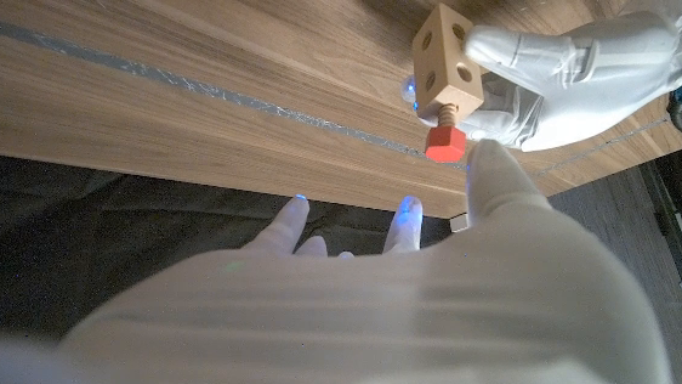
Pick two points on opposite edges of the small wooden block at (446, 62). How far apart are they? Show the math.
Physical size ≈ 3.6 cm
Edge pixels: (415, 65), (471, 61)
Size in the image = √((471 − 415)² + (65 − 61)²) = 56 px
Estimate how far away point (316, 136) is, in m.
0.424
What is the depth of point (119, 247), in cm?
44.0
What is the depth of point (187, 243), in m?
0.493
